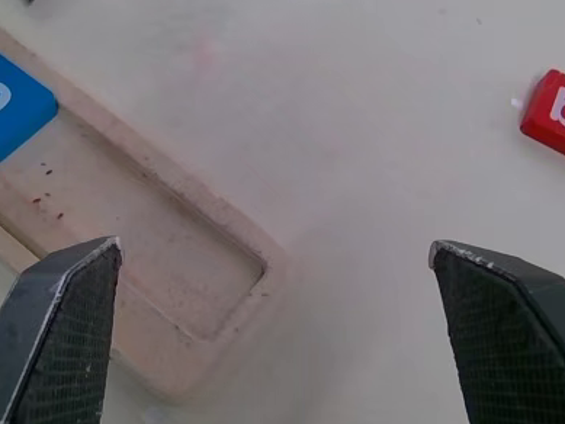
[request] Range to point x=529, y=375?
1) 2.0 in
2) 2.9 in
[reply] 2
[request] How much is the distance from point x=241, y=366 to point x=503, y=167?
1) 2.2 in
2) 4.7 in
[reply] 2
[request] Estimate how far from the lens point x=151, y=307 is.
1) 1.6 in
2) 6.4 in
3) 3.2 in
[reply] 2
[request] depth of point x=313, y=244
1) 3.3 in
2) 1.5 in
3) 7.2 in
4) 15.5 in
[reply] 3
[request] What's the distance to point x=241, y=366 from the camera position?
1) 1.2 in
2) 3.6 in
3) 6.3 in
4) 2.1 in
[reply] 3
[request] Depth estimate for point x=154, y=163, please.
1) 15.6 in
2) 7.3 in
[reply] 2
